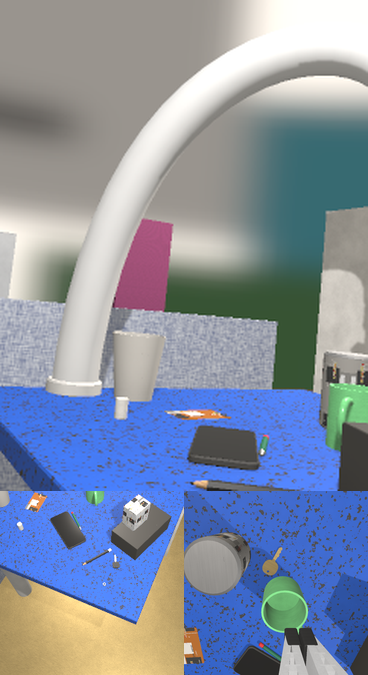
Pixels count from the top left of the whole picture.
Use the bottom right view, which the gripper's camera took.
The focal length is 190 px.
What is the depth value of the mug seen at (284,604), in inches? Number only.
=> 14.2
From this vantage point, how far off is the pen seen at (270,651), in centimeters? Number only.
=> 38.7
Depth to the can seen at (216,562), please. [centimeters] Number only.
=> 22.8
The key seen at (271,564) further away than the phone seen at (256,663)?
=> nope
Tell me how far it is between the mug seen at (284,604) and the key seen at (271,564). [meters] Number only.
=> 0.080
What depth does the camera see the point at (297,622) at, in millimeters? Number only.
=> 305
